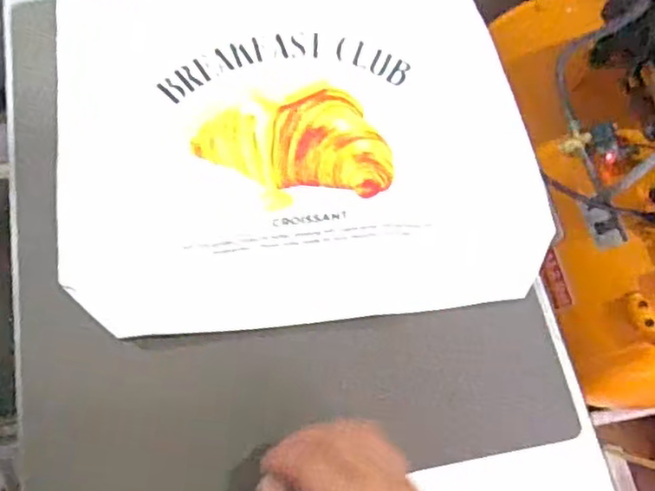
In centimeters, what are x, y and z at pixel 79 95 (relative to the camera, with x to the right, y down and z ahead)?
(-20.7, -12.5, 52.5)

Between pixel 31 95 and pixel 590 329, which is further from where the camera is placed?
pixel 590 329

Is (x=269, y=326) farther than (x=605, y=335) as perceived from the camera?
No

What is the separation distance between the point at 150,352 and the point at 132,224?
97 millimetres

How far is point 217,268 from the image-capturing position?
479 mm

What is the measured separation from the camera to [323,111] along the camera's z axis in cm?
53.1

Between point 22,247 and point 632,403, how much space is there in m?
0.999

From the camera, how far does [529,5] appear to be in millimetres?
1101

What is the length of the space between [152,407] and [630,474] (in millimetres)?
1201

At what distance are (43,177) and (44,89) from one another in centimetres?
8.4

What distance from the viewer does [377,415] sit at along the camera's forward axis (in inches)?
18.83

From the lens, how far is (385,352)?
48.6 cm

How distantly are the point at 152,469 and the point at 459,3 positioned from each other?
48.3cm

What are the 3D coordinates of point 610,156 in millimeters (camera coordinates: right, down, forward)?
(394, -126, 940)

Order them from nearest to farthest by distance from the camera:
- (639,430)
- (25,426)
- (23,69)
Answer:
(25,426) → (23,69) → (639,430)

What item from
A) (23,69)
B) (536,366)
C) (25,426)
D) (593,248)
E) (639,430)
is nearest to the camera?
(25,426)

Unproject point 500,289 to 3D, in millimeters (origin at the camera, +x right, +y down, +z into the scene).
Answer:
(127, 33, 495)

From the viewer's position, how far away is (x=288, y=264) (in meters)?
0.484

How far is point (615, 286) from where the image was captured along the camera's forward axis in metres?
0.950

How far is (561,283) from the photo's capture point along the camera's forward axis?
987mm

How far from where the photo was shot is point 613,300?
3.126 feet

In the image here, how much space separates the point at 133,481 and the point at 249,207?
0.698ft

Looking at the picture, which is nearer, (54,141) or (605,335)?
(54,141)
